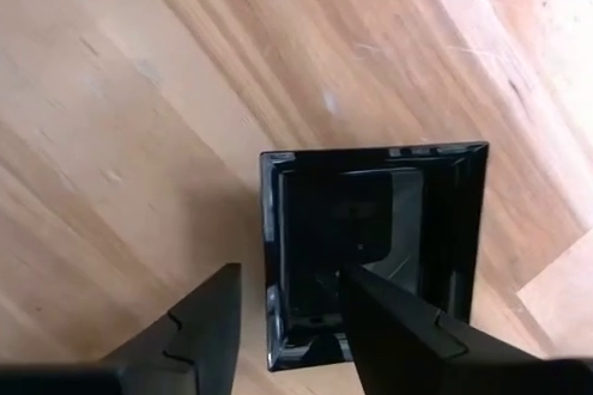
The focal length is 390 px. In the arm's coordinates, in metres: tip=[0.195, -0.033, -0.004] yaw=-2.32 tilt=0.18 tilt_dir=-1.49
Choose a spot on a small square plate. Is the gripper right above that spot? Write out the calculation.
Small square plate: at (377, 239)
Where the gripper would land: (293, 272)
Offset right in the image ≈ 0.024 m
Offset up in the image ≈ 0.009 m
Image right, in the arm's axes = (cos(yaw), sin(yaw)) = (cos(-2.32), sin(-2.32)) = (-0.681, -0.732)
Image up, in the arm's axes = (-sin(yaw), cos(yaw)) = (0.732, -0.681)
Move = offset right * image right + offset up * image up = 0.024 * (-0.681, -0.732) + 0.009 * (0.732, -0.681) = (-0.010, -0.024) m
Target = tip + move = (0.195, -0.033) + (-0.010, -0.024) = (0.185, -0.057) m
Length of the move = sqrt((-0.010)^2 + (-0.024)^2) = 0.026 m
Lined up (within 0.02 m)? 0.026 >= 0.02, so no
